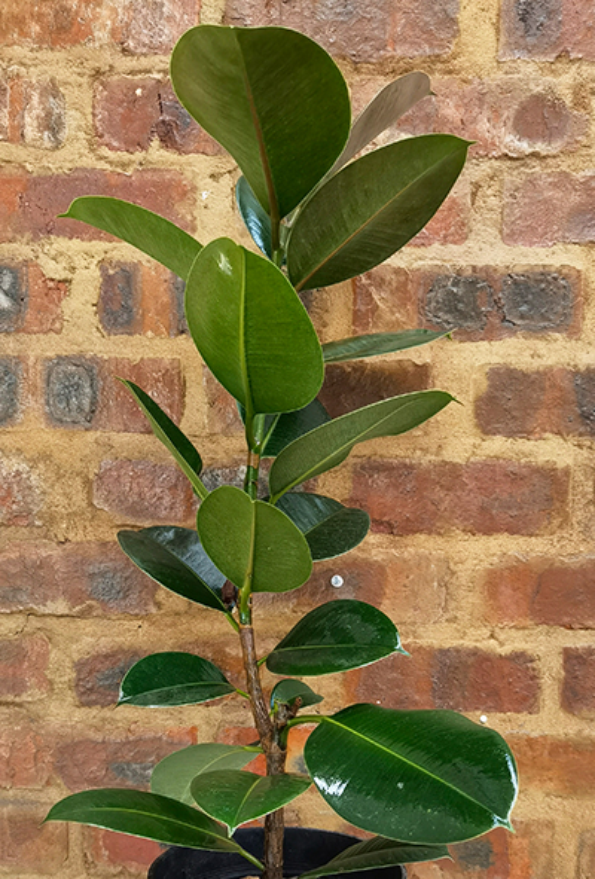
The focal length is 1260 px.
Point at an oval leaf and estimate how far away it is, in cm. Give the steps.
Location: (412, 772)
Opposite edges: (304, 751), (515, 793)
Span in the image = √((515 − 304)² + (793 − 751)²) = 215 px
Actual span ≈ 16.3 cm
Depth = focal length × actual span ÷ span in the image = 1260 × 16.3 ÷ 215 = 95.5 cm
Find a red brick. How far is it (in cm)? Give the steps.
Location: (461, 497)
Opposite edges: (353, 494), (567, 500)
Span in the image = √((567 − 353)² + (500 − 494)²) = 214 px
Actual span ≈ 23.0 cm
Depth = focal length × actual span ÷ span in the image = 1260 × 23.0 ÷ 214 = 135.4 cm
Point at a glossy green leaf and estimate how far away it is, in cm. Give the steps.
Location: (145, 818)
Opposite edges: (61, 800), (253, 858)
Span in the image = √((253 − 61)² + (858 − 800)²) = 201 px
Actual span ≈ 16.6 cm
Depth = focal length × actual span ÷ span in the image = 1260 × 16.6 ÷ 201 = 104.1 cm
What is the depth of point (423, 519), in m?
1.354
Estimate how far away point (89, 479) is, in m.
1.363
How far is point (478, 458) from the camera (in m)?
1.347
